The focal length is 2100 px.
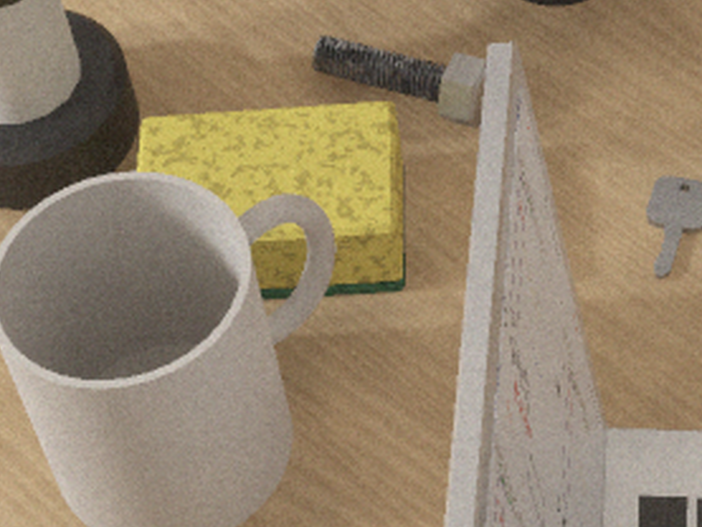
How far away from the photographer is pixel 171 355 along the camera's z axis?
769mm

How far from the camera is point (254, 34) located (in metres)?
0.867

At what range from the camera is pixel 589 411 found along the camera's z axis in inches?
26.56

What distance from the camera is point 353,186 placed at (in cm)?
76.2

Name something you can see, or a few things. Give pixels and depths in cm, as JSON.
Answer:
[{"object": "mug", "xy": [138, 310], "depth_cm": 75.3}]

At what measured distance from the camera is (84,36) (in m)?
0.828

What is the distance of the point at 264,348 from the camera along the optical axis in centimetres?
69.2

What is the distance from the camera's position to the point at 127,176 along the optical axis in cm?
69.6
